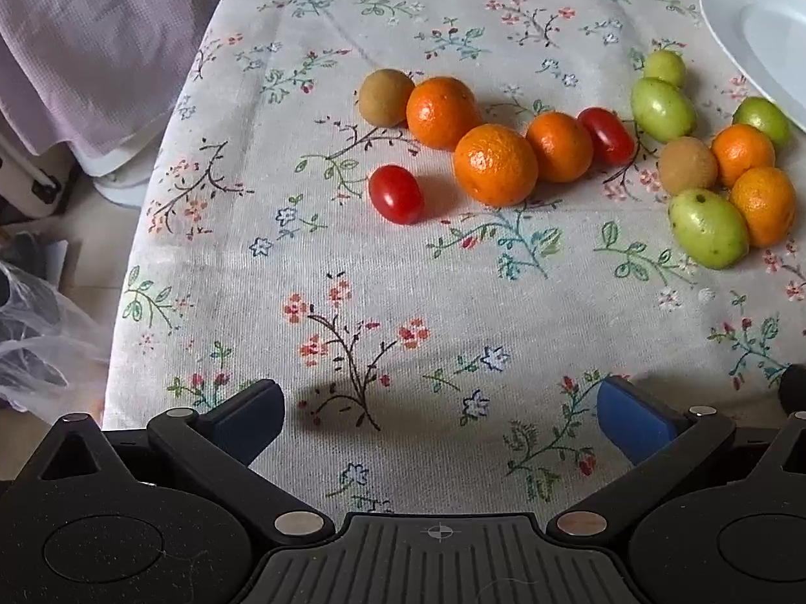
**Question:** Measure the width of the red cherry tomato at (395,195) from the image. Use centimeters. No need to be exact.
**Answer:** It measures about 2 cm.

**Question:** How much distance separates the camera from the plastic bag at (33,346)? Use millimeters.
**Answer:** The camera is 317 mm from the plastic bag at (33,346).

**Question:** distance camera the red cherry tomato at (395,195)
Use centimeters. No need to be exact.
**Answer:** It's roughly 18 cm from the lens.

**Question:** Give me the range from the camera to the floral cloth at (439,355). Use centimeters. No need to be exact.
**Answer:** About 17 cm.

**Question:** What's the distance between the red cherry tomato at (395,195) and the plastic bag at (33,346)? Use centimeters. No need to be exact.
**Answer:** 39 cm

